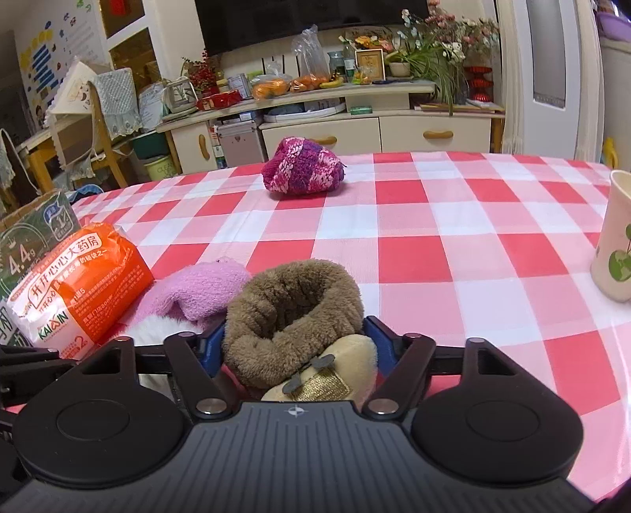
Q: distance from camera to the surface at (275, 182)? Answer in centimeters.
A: 31.4 cm
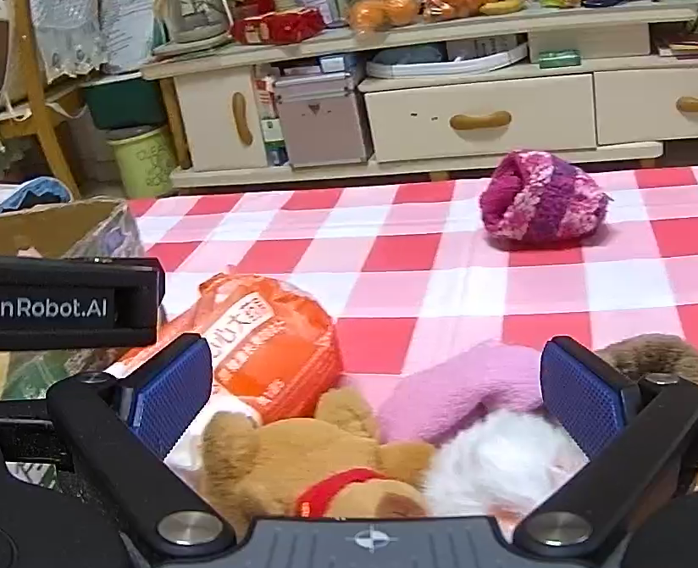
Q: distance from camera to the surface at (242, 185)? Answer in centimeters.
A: 172.6 cm
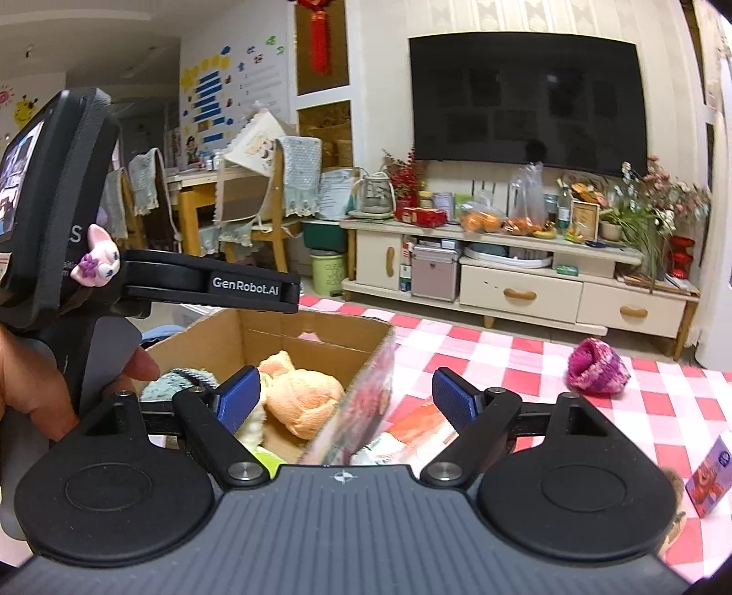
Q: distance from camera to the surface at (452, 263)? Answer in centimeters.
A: 142.0 cm
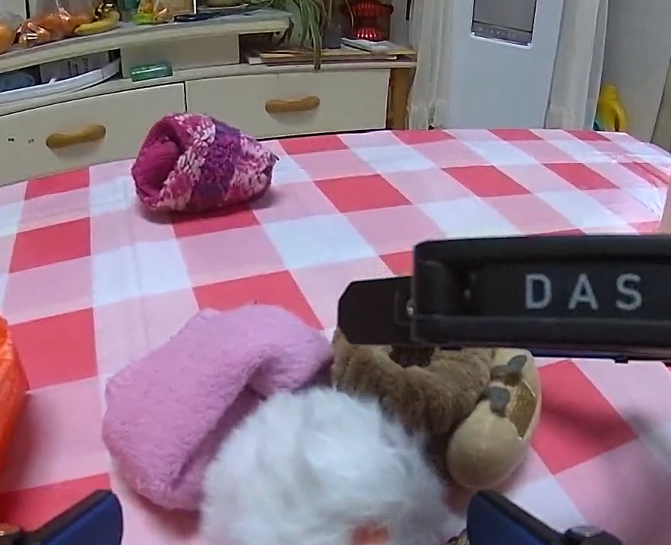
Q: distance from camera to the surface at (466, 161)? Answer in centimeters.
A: 46.4 cm
